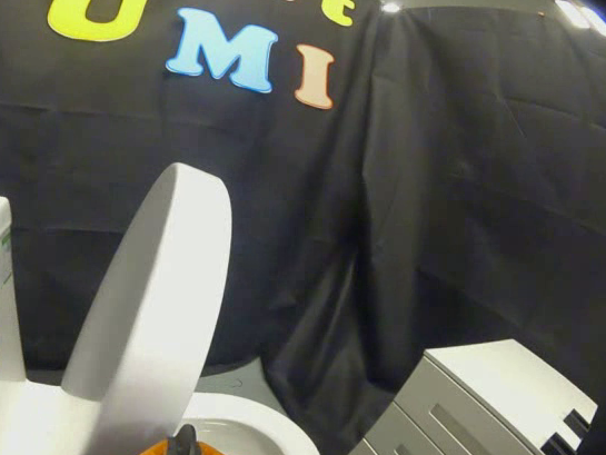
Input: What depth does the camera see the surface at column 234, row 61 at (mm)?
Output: About 1029 mm from the camera.
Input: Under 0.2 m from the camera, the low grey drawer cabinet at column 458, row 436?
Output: no
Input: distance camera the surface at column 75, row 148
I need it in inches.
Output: About 30.5 in from the camera.
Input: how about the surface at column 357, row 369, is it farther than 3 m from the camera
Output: no
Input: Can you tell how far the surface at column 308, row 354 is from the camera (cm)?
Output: 120.3 cm.
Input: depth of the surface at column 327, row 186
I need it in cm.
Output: Roughly 130.6 cm.
